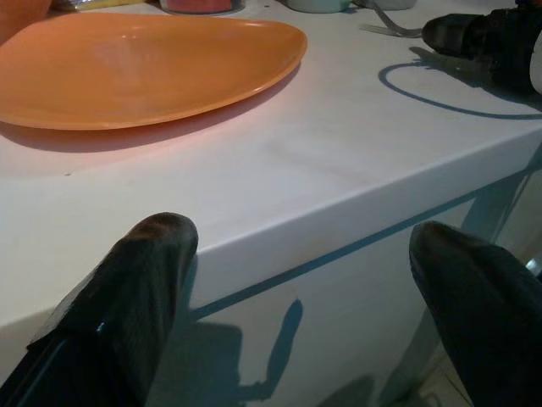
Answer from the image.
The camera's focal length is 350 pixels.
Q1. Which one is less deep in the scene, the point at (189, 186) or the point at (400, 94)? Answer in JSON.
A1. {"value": "point at (189, 186)"}

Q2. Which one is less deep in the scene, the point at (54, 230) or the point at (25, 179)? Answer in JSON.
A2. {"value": "point at (54, 230)"}

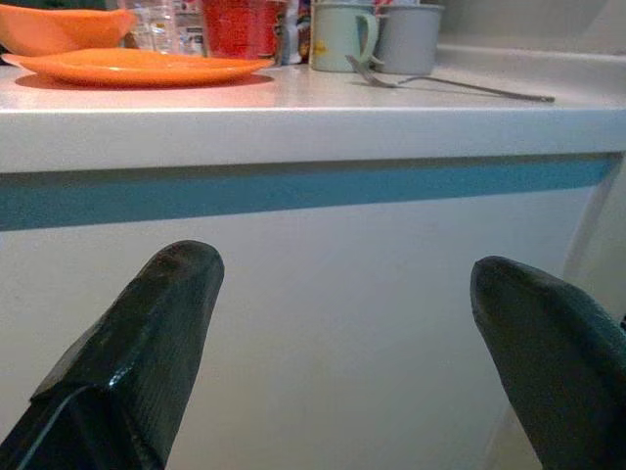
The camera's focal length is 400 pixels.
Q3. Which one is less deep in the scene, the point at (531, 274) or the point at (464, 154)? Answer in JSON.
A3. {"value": "point at (531, 274)"}

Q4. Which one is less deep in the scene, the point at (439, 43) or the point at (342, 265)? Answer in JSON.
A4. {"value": "point at (342, 265)"}

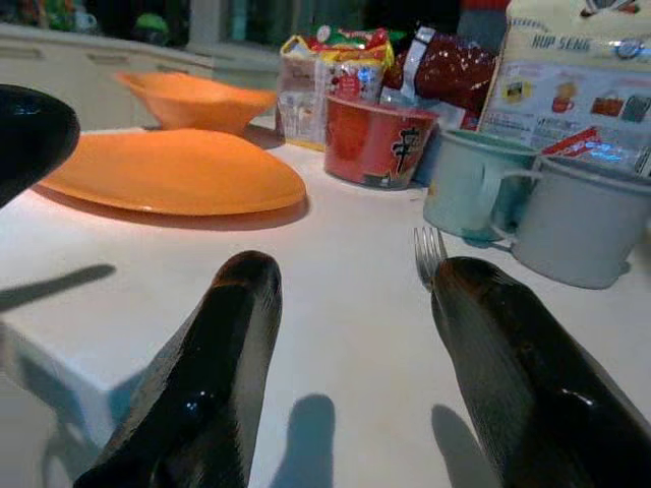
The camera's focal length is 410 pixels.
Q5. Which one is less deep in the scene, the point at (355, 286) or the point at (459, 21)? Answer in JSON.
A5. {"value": "point at (355, 286)"}

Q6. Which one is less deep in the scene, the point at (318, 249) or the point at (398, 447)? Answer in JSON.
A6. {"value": "point at (398, 447)"}

